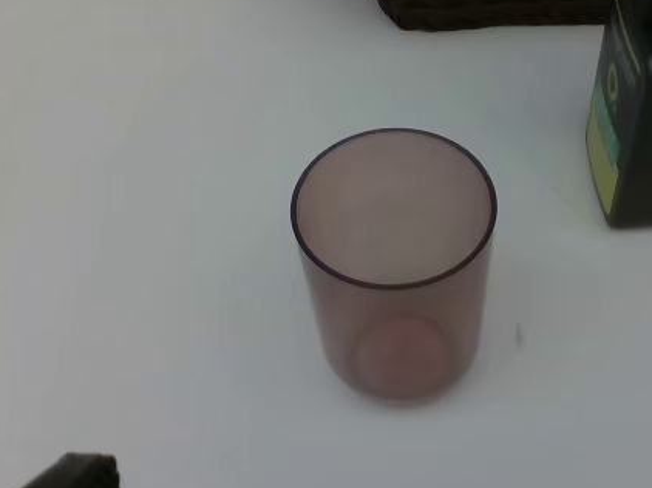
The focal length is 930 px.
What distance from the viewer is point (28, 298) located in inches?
16.53

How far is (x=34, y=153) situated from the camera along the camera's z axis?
1.546 ft

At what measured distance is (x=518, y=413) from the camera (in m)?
0.381

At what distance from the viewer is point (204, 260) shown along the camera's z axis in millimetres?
430

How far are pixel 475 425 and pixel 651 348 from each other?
0.086 meters

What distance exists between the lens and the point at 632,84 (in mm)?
366

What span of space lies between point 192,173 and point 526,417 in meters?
0.198

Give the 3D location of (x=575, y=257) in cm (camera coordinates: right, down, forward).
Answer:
(11.5, 0.6, 42.5)

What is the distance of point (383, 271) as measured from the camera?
36.7 centimetres

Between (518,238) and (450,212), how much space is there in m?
0.096

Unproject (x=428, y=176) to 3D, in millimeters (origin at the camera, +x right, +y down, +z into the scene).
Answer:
(38, -25, 348)

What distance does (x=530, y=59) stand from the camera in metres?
0.504

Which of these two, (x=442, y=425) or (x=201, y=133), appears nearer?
(x=442, y=425)

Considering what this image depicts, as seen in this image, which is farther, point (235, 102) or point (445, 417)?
point (235, 102)

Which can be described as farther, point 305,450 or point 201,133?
point 201,133

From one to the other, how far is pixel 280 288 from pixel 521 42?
8.04 inches

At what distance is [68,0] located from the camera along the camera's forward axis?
1.778ft

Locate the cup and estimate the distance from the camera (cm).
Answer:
(396,297), 31.3 cm
